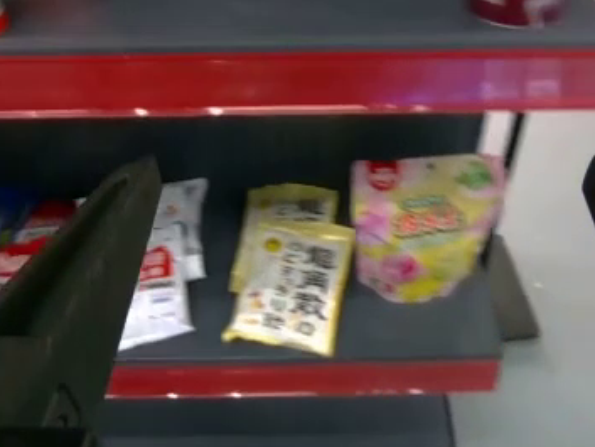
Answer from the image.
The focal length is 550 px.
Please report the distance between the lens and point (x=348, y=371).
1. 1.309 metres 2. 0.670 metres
2

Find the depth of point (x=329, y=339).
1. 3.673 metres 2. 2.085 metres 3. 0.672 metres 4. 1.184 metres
3

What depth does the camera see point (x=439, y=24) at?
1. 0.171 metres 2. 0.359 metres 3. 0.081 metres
2

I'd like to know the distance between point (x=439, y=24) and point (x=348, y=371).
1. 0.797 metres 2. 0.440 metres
2

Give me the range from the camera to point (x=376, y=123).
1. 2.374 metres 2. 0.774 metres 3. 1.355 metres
2

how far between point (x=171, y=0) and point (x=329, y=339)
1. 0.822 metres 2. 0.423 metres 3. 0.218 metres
2

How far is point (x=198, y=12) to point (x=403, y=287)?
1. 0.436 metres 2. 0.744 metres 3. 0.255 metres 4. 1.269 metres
1

